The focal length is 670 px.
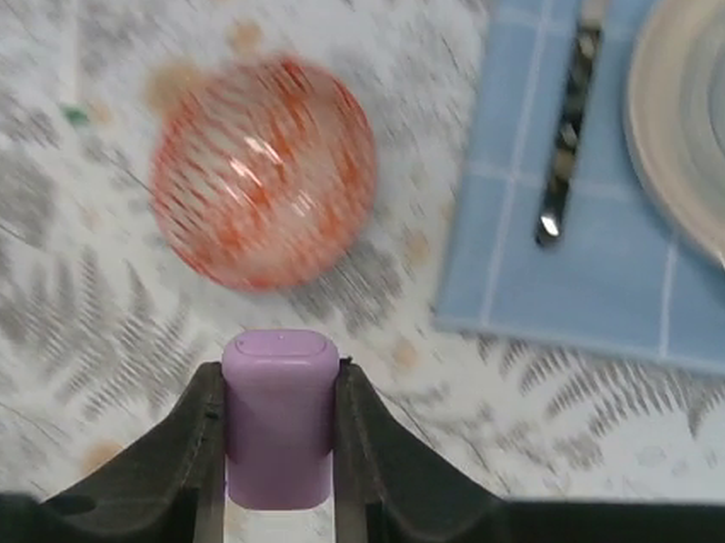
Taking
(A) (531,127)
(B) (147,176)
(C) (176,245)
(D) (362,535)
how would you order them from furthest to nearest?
1. (B) (147,176)
2. (A) (531,127)
3. (C) (176,245)
4. (D) (362,535)

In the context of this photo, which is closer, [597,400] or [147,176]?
[597,400]

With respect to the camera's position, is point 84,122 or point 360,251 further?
point 84,122

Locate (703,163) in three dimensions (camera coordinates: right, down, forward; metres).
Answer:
(0.161, -0.051, 0.337)

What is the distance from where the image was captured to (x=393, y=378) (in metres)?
0.36

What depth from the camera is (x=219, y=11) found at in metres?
0.41

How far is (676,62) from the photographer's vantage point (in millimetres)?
344

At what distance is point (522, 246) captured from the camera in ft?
1.17

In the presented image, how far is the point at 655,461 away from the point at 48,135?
40.0 cm

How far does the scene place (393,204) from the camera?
375 millimetres

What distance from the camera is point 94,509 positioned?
67 mm

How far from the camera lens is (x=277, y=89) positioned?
35.4 cm

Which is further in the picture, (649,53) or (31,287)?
(31,287)

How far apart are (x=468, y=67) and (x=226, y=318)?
19.4 cm

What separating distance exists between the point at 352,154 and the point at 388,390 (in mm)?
127

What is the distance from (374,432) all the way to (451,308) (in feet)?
0.84

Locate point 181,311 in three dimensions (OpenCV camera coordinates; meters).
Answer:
(-0.108, 0.024, 0.389)

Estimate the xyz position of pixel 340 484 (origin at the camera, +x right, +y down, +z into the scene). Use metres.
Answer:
(-0.004, 0.039, 0.121)

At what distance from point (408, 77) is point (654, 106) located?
125mm

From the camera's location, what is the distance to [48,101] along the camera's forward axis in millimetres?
423

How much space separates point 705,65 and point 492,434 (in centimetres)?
20.8

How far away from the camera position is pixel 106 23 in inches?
16.59

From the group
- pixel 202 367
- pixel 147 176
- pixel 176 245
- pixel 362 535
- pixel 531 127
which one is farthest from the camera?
pixel 147 176
